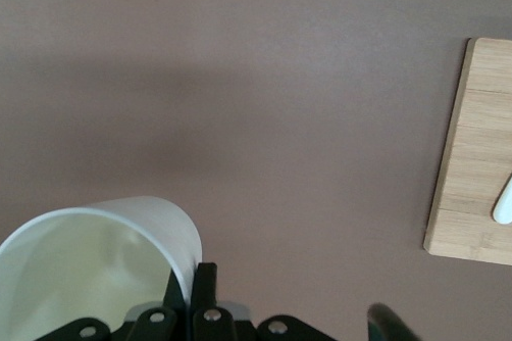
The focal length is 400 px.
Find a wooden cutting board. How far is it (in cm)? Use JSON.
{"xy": [501, 79], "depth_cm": 39.7}
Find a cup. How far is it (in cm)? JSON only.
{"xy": [96, 260], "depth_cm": 21.3}
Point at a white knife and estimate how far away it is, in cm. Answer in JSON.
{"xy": [508, 204], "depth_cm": 41.6}
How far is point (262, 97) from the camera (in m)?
0.436
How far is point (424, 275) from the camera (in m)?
0.458
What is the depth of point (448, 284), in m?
0.457
